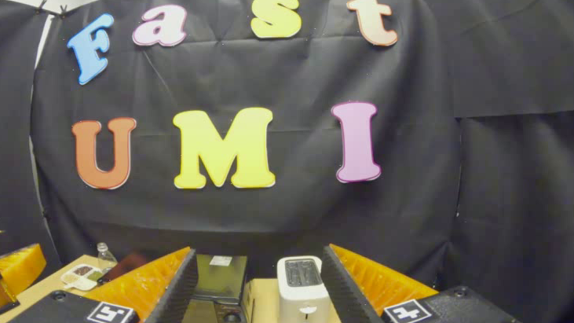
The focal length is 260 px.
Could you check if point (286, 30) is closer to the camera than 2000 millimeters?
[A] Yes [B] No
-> [A]
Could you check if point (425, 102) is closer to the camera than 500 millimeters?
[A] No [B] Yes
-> [A]
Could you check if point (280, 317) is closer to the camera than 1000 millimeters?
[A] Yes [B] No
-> [A]
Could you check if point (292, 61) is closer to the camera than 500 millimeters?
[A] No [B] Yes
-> [A]
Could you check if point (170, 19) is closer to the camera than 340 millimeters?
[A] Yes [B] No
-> [B]
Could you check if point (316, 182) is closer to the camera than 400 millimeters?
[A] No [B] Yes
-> [A]
